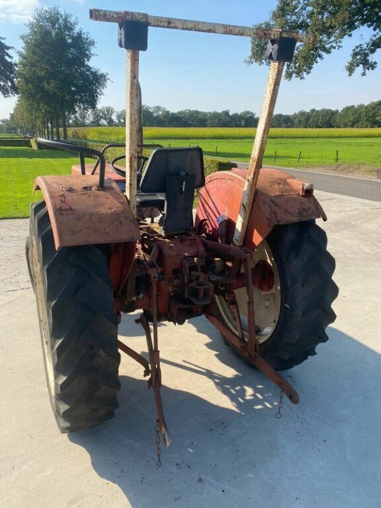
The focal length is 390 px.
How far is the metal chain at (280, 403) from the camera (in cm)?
269.0
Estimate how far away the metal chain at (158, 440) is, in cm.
221.7
